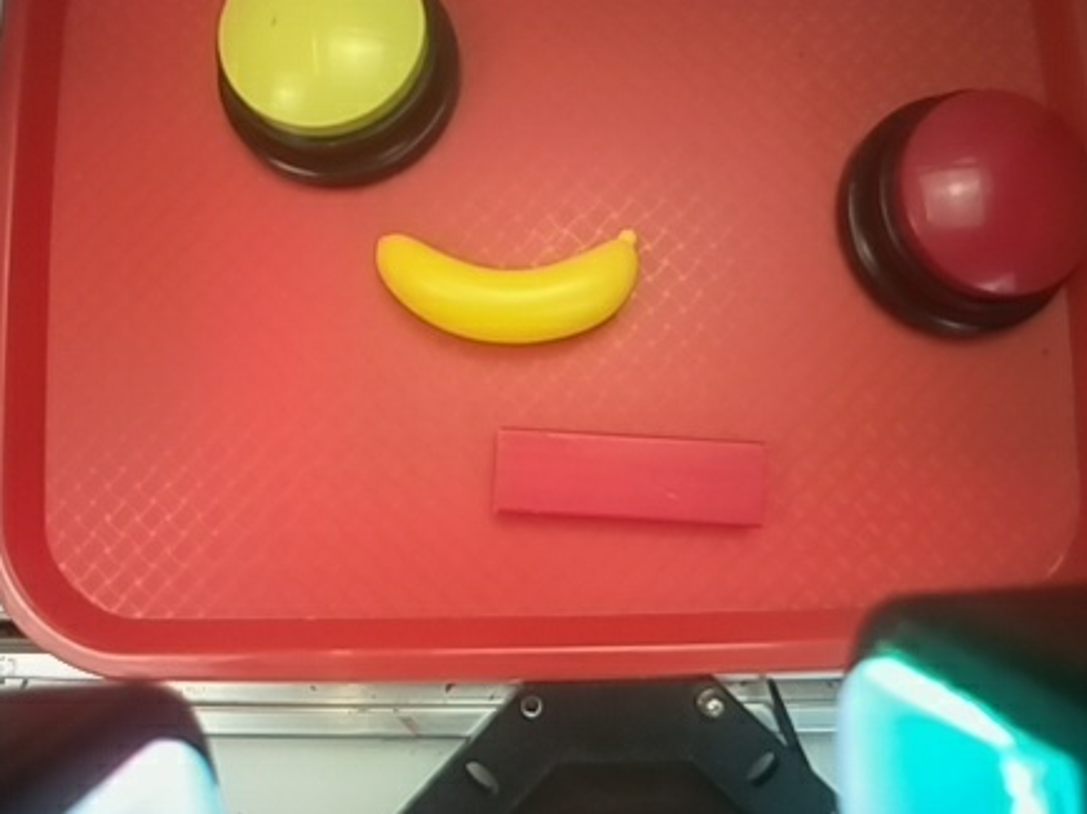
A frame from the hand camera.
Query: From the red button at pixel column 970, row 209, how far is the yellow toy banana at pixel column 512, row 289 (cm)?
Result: 15.7 cm
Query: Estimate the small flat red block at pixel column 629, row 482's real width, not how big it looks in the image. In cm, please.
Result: 2.8 cm
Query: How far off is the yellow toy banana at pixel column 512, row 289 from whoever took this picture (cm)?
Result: 28.1 cm
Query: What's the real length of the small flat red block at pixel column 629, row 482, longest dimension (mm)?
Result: 94 mm
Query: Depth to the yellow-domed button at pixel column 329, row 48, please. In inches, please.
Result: 10.8 in
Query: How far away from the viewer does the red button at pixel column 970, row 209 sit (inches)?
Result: 10.7 in
